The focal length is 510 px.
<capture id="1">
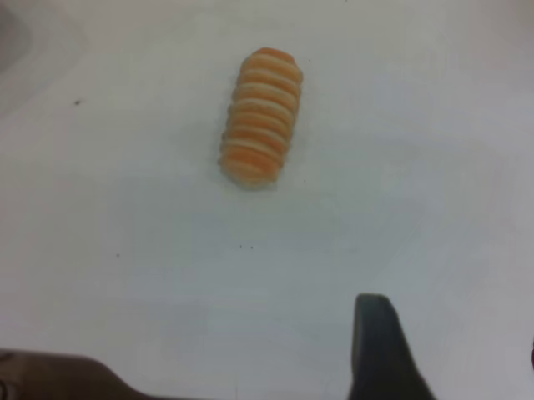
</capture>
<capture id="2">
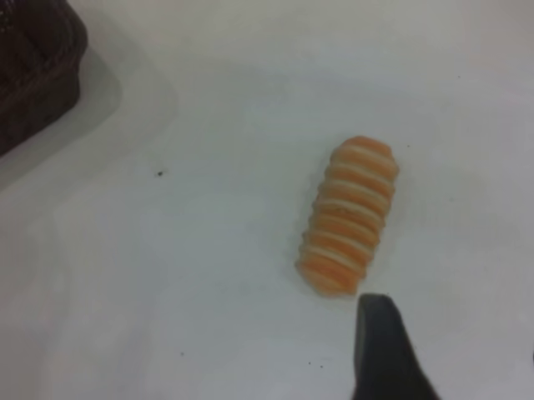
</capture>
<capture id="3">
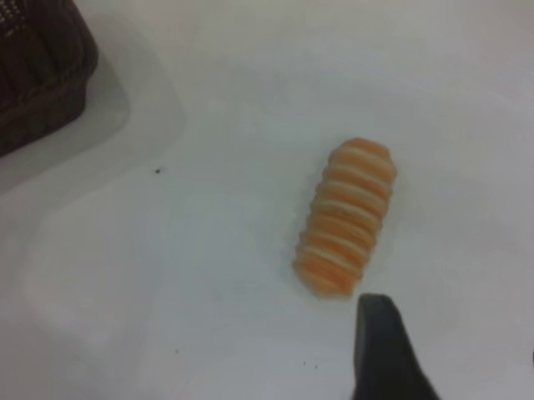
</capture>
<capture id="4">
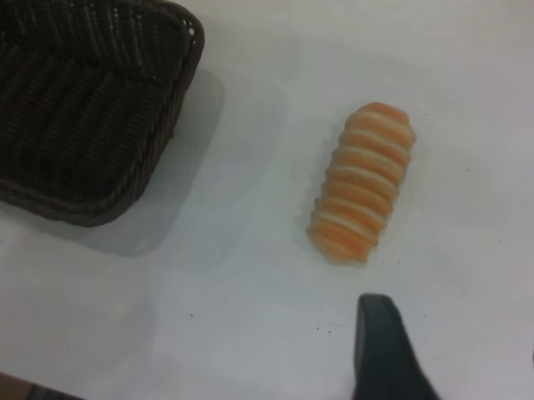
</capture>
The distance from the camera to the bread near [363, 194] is 41.0 centimeters.
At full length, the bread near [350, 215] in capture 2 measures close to 14.7 centimeters.
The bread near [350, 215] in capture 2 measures 6.2 centimeters across.
